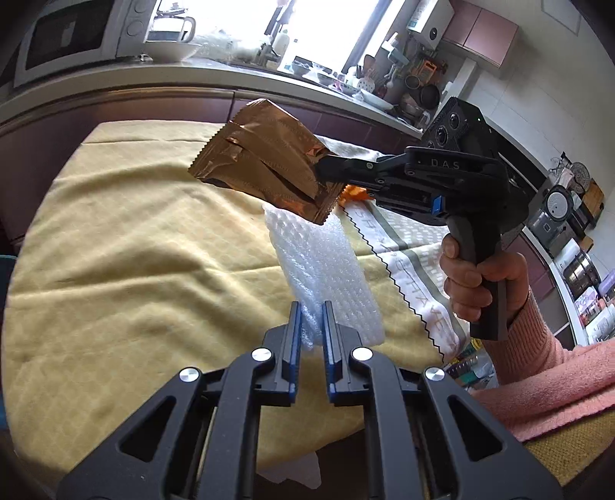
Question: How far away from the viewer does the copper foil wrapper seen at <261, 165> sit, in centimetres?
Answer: It's about 16.9 centimetres away.

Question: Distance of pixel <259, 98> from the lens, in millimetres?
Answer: Around 547 millimetres.

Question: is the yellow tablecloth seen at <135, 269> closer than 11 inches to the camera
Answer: Yep.

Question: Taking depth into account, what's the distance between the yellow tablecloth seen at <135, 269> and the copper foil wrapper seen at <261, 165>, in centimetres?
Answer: About 12.1 centimetres apart.

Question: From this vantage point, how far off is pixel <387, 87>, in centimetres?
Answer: I'd estimate 143.5 centimetres.

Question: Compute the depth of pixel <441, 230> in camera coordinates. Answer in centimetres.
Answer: Around 41.1 centimetres.

